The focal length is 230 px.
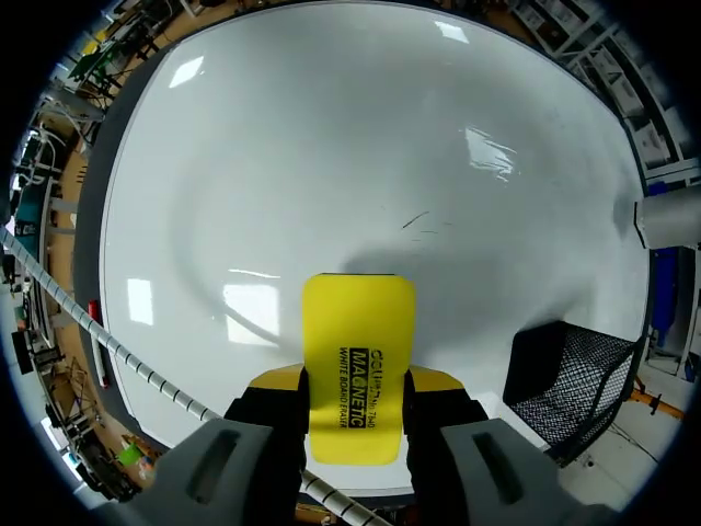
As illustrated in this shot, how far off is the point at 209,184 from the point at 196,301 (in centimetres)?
9.2

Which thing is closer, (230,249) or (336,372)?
(336,372)

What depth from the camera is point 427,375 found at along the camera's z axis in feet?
0.28

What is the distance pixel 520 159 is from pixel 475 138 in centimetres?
4.9

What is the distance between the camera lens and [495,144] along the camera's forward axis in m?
0.15

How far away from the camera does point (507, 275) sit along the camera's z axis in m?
0.15

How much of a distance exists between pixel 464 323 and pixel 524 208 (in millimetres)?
107

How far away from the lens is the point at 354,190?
0.485ft

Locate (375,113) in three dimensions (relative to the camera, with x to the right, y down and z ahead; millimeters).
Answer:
(14, -117, 146)

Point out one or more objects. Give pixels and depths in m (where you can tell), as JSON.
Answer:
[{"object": "eraser", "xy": [358, 363], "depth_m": 0.089}, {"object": "faint thin dark trace", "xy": [415, 218], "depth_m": 0.149}, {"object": "mesh basket", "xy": [570, 378]}]

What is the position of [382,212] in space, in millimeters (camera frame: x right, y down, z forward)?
(17, -37, 148)

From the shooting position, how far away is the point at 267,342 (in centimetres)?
15.0

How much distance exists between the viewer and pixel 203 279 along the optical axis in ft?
0.49

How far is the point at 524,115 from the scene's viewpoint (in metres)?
0.15

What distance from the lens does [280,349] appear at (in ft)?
0.49

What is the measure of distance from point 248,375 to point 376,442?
0.11 meters
